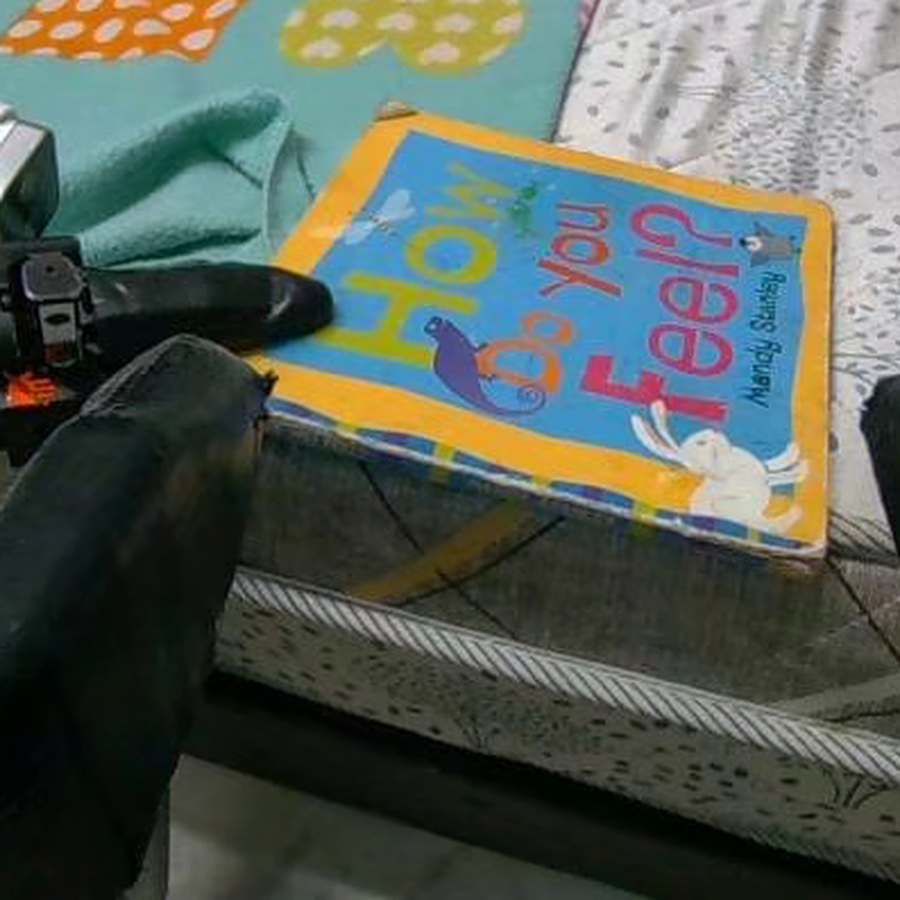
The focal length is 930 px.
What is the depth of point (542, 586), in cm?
27.9
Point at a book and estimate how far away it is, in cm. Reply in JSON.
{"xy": [570, 327], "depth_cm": 29.8}
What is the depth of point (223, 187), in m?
0.366
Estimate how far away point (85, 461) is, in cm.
6.7
